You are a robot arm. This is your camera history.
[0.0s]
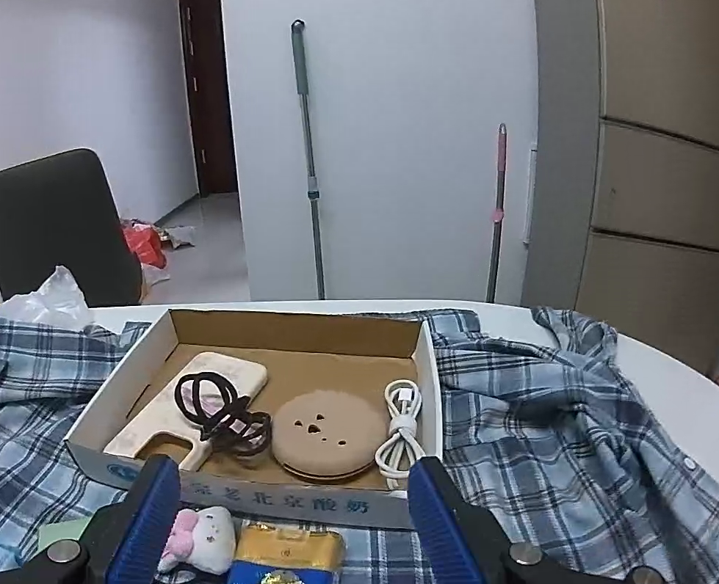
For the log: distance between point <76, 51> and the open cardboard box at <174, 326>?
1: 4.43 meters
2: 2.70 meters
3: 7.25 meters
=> 2
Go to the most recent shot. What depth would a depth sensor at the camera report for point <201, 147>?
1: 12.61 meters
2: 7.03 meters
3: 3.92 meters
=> 3
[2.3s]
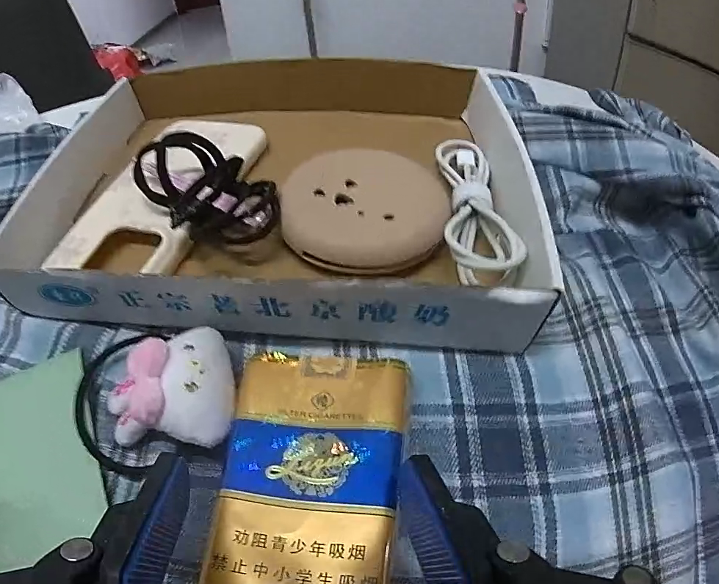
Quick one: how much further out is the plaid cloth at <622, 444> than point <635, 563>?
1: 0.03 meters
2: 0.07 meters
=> 1
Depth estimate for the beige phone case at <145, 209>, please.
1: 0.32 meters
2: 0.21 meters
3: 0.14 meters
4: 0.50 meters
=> 2
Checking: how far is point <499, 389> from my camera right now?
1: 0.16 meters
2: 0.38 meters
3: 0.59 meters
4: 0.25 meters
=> 1
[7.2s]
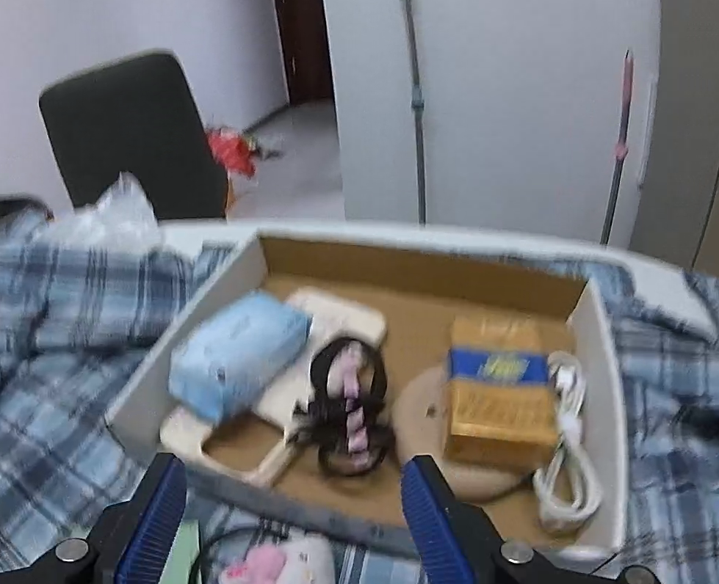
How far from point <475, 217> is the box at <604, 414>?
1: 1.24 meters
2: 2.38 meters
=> 1
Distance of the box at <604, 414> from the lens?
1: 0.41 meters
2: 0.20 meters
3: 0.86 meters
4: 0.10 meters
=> 2
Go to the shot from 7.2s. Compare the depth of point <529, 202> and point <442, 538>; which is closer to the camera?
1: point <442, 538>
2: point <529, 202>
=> 1
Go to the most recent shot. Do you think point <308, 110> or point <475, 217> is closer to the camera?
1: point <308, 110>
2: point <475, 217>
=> 2
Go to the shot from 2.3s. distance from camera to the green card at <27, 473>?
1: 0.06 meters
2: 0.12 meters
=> 2
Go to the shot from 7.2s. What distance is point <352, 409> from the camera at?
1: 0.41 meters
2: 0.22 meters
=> 2
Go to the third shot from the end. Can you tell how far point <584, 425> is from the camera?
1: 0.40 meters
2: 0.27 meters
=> 2
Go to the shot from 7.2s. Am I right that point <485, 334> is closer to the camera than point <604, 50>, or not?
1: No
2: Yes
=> 2
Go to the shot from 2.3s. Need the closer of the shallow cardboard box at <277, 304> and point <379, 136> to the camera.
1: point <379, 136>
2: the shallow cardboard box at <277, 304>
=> 2
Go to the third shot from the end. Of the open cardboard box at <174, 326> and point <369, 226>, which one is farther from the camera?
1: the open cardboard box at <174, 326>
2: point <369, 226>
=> 2
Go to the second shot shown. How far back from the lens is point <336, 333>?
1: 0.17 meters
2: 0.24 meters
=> 1
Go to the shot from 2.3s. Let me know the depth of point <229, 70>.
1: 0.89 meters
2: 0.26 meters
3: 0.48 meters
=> 2
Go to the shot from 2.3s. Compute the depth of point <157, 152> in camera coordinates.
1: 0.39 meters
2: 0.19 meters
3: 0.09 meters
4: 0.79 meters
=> 2
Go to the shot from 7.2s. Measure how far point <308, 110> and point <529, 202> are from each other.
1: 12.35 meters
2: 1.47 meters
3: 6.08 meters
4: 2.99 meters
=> 4
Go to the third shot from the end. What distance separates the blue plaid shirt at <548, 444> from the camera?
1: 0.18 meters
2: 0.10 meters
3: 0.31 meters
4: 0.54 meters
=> 3
